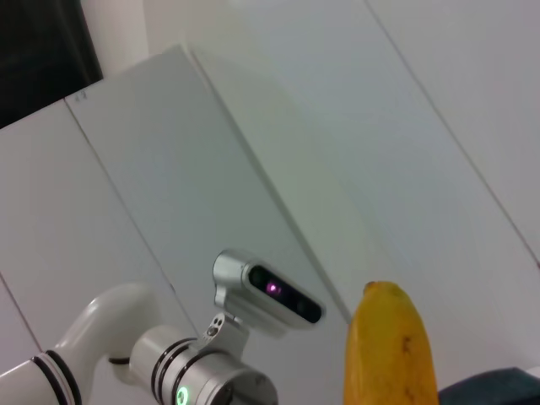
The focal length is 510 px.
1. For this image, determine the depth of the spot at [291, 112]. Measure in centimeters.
94.0 cm.
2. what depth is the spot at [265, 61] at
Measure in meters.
0.928 m.
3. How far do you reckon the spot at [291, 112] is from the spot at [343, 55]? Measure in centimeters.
25.8 cm.
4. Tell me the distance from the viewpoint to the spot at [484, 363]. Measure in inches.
30.6 in.
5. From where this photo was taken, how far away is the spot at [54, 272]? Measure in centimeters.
131.7 cm.
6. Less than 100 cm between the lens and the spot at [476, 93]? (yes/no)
Yes.
